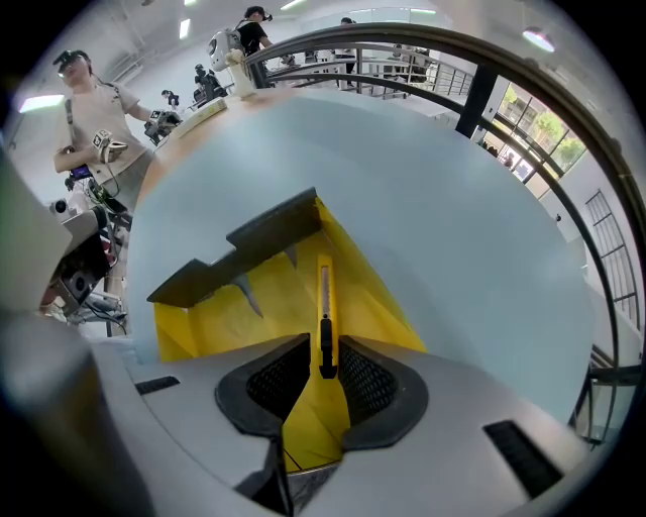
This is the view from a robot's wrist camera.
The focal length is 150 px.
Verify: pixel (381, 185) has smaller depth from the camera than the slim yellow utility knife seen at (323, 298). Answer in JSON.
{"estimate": false}
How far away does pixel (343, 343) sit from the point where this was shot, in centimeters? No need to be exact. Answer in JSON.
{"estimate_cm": 10}
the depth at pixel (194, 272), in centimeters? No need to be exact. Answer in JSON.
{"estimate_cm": 13}
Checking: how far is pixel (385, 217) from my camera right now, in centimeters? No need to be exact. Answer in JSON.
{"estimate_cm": 16}
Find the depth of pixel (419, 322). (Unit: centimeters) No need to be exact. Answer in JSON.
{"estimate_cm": 12}
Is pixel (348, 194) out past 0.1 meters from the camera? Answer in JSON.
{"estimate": true}
